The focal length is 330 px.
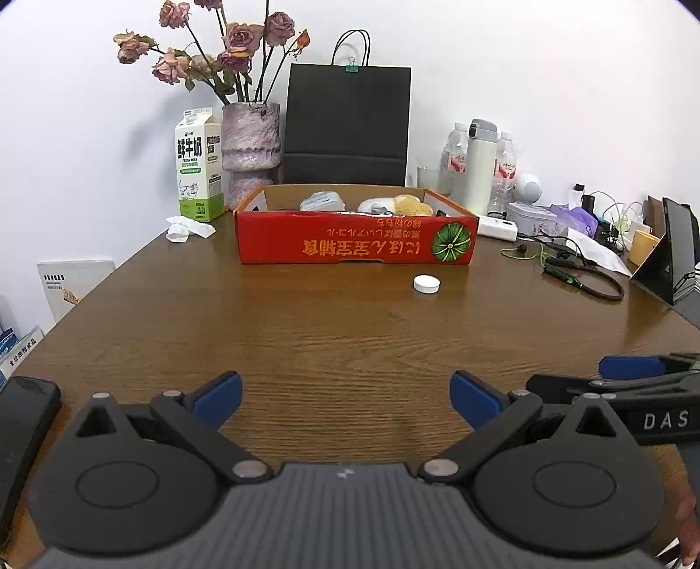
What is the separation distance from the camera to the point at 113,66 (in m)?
0.551

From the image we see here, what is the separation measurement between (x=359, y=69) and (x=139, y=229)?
0.711 m

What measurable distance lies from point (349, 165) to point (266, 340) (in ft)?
1.555

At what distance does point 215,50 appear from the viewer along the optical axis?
579 mm

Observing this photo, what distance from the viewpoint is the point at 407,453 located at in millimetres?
180

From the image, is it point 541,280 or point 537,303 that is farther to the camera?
point 541,280

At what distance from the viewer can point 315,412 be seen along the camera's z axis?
0.208 metres

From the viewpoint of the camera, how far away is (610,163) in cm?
71.1

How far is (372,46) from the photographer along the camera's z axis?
1.966 feet

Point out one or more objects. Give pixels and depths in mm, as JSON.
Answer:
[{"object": "brown wooden table", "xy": [306, 333], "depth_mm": 289}, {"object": "white flask", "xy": [480, 166], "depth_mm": 604}, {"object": "white round cap", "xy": [425, 283], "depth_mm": 366}, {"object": "milk carton", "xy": [198, 169], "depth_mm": 551}, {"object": "red cardboard box", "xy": [355, 243], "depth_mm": 416}, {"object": "black paper bag", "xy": [348, 125], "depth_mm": 597}]

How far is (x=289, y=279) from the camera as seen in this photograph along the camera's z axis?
1.257 feet

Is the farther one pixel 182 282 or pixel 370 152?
pixel 370 152

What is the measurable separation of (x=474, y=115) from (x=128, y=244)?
1007 mm

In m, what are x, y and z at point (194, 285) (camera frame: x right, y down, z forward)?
(-0.183, -0.010, 0.361)

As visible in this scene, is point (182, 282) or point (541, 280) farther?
point (541, 280)

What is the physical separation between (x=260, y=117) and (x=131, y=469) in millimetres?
666

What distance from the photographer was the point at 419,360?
0.260m

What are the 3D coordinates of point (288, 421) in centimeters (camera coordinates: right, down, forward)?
(-3.8, 8.3, 20.0)
